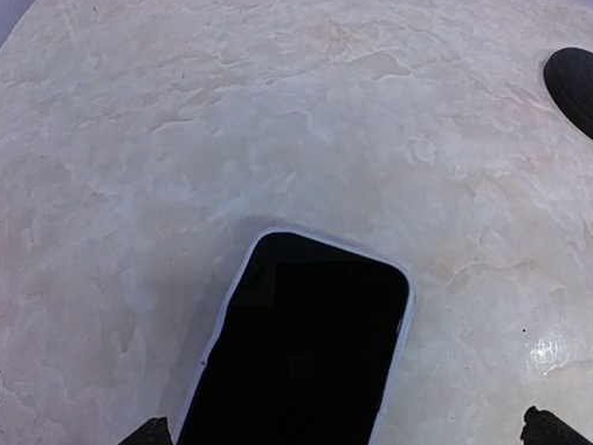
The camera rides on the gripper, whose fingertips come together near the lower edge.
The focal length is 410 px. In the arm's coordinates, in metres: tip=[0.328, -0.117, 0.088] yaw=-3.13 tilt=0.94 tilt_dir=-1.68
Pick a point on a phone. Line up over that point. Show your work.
Phone: pixel (284, 408)
Going straight down, the gripper lands at: (323, 439)
Error right in the picture ~ -0.017 m
Error up in the picture ~ 0.013 m
Picture right, in the arm's axes = (cos(yaw), sin(yaw)) = (cos(-3.13), sin(-3.13)) = (-1.000, -0.012)
Picture up, in the arm's axes = (-sin(yaw), cos(yaw)) = (0.012, -1.000)
Move = error right * picture right + error up * picture up = -0.017 * (-1.000, -0.012) + 0.013 * (0.012, -1.000) = (0.017, -0.013) m
New position = tip + move = (0.328, -0.117) + (0.017, -0.013) = (0.345, -0.130) m
Distance to move = sqrt(0.017**2 + (-0.013)**2) = 0.021 m
Lined up already (within 0.02 m)? 0.021 >= 0.02, so no
